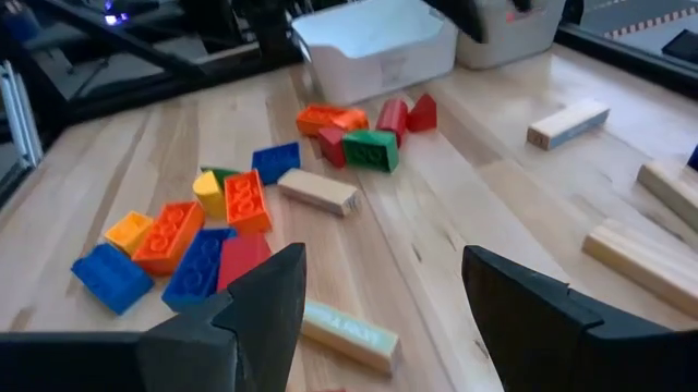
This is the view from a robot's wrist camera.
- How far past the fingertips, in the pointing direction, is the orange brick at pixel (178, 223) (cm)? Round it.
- Approximately 18 centimetres.
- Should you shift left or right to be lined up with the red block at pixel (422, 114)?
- Easy: right.
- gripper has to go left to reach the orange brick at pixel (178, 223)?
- yes
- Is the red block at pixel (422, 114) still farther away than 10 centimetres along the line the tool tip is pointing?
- yes
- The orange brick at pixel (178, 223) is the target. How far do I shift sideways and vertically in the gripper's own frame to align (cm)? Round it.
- Move the gripper 16 centimetres left and 7 centimetres down.
